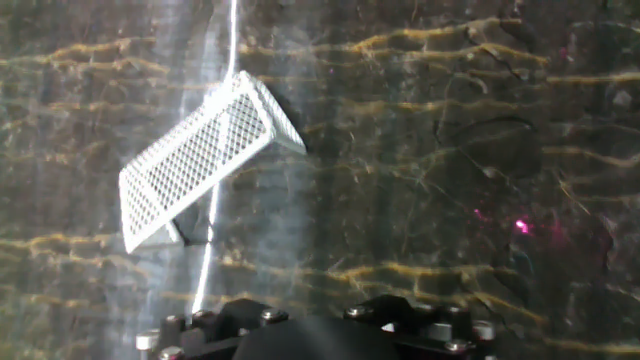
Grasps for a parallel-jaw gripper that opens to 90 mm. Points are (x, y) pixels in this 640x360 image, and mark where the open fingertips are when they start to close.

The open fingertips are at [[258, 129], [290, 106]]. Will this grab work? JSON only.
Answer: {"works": true}

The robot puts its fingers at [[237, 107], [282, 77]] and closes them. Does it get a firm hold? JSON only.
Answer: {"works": true}

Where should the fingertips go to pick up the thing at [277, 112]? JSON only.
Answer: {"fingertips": [[256, 129], [289, 102]]}

